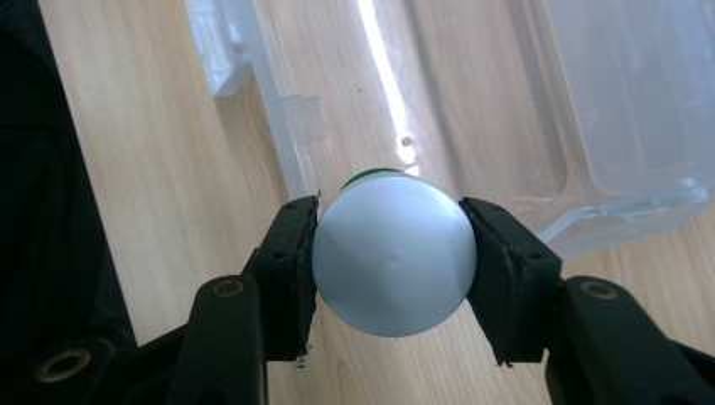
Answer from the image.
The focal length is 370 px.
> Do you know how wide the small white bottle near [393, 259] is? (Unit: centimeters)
approximately 4 cm
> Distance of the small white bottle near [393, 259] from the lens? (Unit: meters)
approximately 0.08 m
